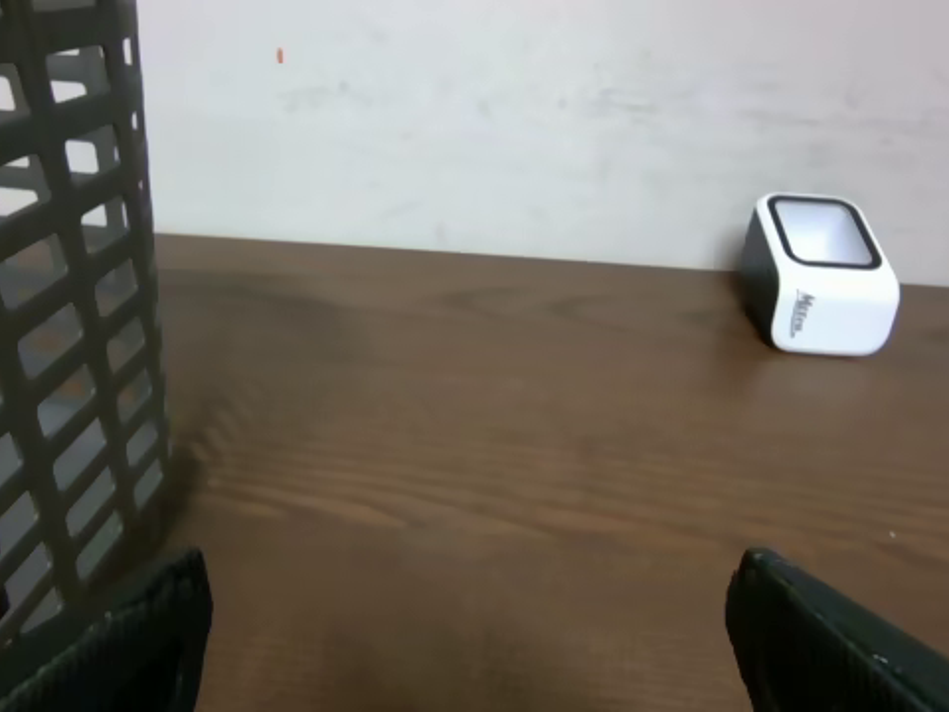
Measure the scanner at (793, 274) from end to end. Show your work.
True size ≈ 11.9 cm
Endpoints: (736, 274), (894, 274)
Apparent size = 894 - 736 = 158 px
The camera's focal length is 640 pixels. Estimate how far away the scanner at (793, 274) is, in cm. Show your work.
Depth = focal length * true size / apparent size = 640 * 11.9 / 158 = 48.2 cm
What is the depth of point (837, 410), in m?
0.42
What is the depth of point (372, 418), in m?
0.39
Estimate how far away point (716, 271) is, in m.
0.60
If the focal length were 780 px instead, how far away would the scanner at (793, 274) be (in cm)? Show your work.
Depth = focal length * true size / apparent size = 780 * 11.9 / 158 = 58.7 cm
